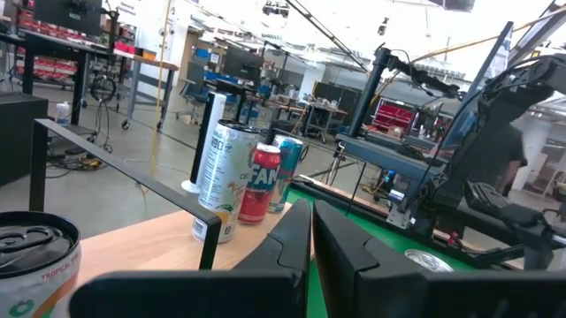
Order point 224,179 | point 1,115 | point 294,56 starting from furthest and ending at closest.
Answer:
point 294,56, point 1,115, point 224,179

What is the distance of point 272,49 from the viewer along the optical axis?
507.3 centimetres

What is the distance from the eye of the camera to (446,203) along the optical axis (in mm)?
657

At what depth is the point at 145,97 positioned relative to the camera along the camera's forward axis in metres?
4.623

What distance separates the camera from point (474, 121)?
0.615 meters

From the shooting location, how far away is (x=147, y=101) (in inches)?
181.94

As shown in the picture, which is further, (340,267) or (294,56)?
(294,56)

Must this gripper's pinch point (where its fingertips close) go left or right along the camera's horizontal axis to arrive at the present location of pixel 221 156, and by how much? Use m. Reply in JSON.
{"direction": "left", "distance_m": 0.084}

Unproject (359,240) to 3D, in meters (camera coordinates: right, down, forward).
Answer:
(0.018, 0.020, 0.071)

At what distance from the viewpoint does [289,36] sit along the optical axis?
16.122 feet

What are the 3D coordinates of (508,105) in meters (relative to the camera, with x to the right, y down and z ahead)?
(0.432, -0.109, 0.548)

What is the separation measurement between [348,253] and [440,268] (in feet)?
2.087

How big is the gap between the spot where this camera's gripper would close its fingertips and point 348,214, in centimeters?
66.9

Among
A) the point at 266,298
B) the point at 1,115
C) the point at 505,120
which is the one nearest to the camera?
the point at 266,298

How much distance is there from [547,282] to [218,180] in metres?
0.319

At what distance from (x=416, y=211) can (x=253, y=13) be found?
16.191 feet

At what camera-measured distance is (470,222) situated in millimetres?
704

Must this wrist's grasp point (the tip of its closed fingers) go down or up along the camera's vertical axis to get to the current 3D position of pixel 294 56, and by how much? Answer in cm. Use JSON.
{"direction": "up", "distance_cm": 190.4}

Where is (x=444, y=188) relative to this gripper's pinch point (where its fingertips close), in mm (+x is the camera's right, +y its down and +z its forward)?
(351, 42, 537)

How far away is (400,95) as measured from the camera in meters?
4.457

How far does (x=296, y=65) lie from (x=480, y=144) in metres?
4.872

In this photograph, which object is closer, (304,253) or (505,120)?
(304,253)

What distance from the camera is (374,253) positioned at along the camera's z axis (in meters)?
0.064

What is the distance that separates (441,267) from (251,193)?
45.5 centimetres

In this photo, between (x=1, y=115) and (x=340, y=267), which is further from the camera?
(x=1, y=115)

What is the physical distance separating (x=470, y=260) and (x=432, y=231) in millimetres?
99

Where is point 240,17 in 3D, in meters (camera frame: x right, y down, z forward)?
(-0.776, -2.469, 4.864)
